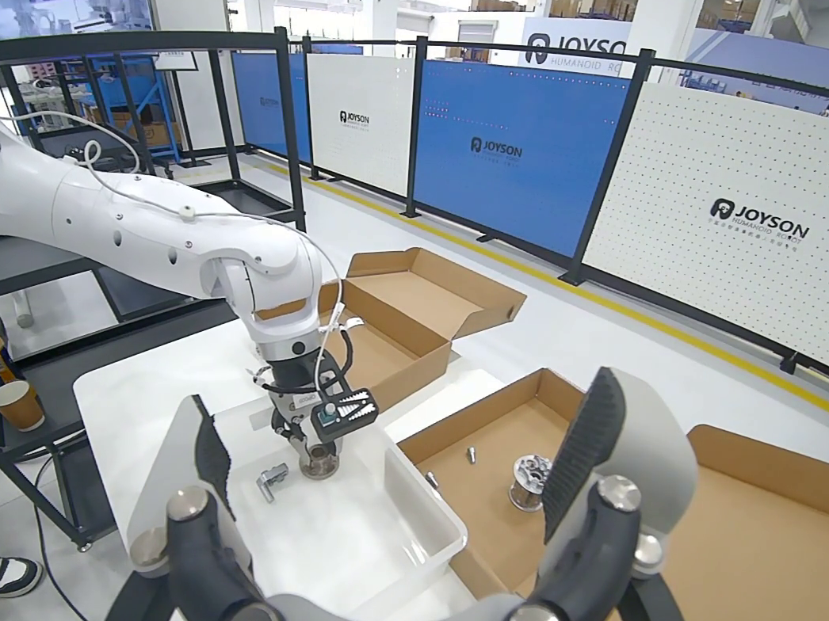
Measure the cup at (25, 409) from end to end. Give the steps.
Actual size ≈ 10.8 cm
Edges: (1, 386), (40, 424)
Size in the image = √((40 - 1)² + (424 - 386)²) = 54 px
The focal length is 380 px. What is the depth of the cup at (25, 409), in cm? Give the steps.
Distance from the camera = focal length × actual size / size in the image = 380 × 10.8 / 54 = 76.0 cm
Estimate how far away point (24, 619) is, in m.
0.777
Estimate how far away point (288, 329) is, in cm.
40.7
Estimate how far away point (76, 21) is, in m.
2.438
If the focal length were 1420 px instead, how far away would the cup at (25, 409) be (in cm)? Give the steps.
Distance from the camera = focal length × actual size / size in the image = 1420 × 10.8 / 54 = 284.0 cm
